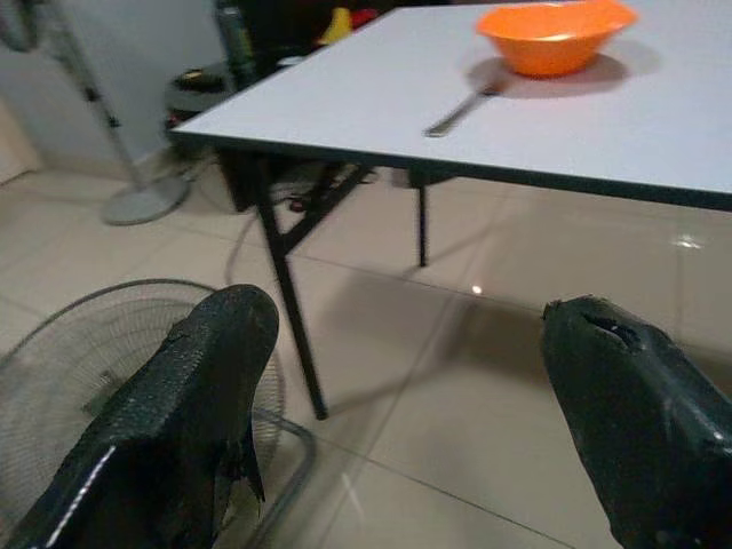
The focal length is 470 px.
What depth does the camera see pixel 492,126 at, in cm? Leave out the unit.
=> 48.5
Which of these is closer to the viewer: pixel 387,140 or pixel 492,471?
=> pixel 387,140
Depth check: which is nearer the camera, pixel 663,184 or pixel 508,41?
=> pixel 663,184
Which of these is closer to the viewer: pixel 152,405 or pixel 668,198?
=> pixel 152,405
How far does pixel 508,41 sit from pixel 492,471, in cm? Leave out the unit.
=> 71.9
